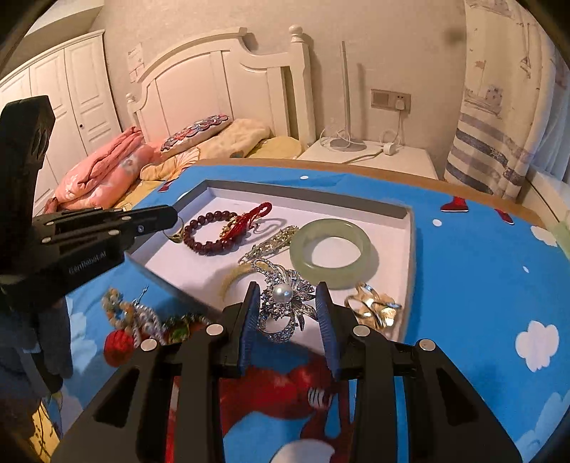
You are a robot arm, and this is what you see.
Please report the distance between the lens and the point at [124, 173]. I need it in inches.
33.1 inches.
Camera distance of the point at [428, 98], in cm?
63.3 centimetres.
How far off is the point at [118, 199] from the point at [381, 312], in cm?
116.4 centimetres.
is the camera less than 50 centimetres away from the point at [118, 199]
No.
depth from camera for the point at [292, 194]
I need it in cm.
26.8 centimetres.
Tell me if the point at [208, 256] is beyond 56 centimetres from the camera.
No.
